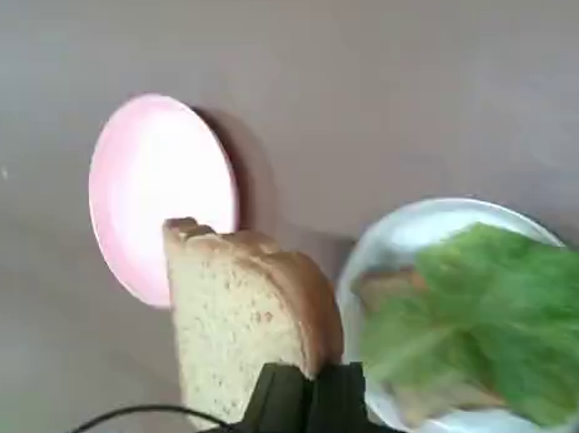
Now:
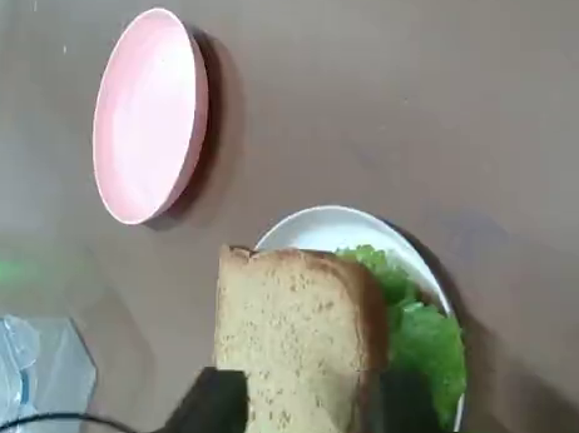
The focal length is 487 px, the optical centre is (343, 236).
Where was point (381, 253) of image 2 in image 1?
[479, 225]
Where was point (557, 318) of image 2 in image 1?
out of view
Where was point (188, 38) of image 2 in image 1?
[194, 113]
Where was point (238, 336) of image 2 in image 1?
moved
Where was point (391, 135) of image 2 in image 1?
[439, 133]
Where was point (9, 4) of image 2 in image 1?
out of view
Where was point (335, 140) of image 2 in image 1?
[383, 155]
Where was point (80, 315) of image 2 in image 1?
[128, 422]
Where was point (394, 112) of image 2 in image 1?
[434, 114]
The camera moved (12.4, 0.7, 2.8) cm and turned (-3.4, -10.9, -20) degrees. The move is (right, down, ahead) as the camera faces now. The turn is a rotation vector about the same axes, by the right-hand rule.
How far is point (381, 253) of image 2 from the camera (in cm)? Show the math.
In image 1: (479, 225)
Lens distortion: small
Without the rotation = (479, 225) rotated by (3.4, 10.9, 20) degrees = (584, 262)
Disparity in x = 584 - 381 = 203 px
Pixels from centre = 584 - 343 = 241 px
Depth = (focal length * move right - pixels from centre * move ahead) / disparity = (487 * 12.4 - 241 * 2.8) / 203 = (6038.8 - 674.8) / 203 = 5364 / 203 = 26.4 cm
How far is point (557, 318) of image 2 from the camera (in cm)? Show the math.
In image 1: out of view, so can't triangulate
Depth ~ 22.1 cm
